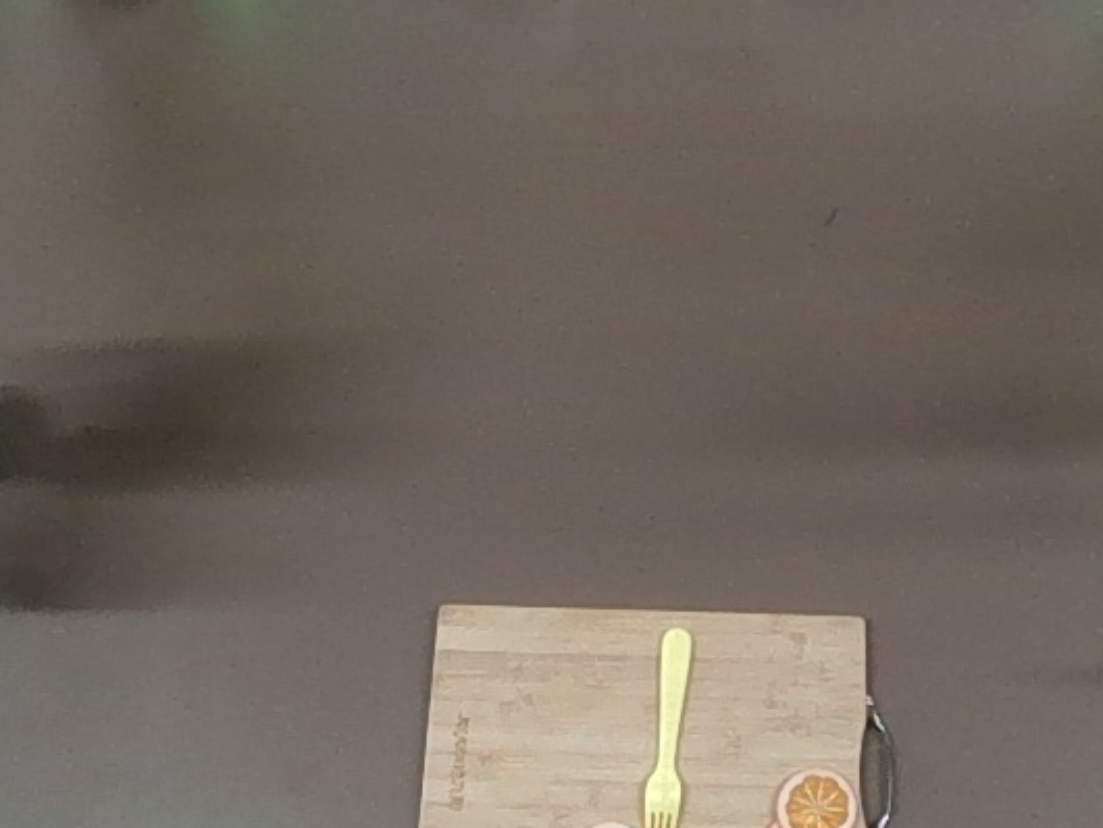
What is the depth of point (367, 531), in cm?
110.4
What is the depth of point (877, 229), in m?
1.188
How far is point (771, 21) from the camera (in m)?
1.260
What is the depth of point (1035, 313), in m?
1.157
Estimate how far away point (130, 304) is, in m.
1.182
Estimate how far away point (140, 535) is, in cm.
110.5
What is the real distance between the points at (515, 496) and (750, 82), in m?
0.433
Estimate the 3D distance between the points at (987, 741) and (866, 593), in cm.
14.2
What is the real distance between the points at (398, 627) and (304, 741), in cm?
11.0
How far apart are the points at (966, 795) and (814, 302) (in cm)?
41.6
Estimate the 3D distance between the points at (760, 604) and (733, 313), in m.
0.252
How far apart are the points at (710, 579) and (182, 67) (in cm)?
67.9
